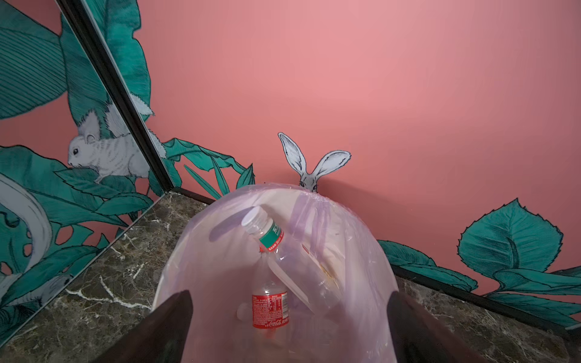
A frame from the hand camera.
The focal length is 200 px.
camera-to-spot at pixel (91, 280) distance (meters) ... 0.519
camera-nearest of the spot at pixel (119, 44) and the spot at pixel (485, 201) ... spot at pixel (485, 201)
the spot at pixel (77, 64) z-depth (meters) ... 0.470
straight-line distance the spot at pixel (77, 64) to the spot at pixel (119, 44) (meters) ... 0.103
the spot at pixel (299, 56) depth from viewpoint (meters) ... 0.352
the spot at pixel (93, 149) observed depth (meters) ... 0.538
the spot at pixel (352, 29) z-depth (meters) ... 0.305
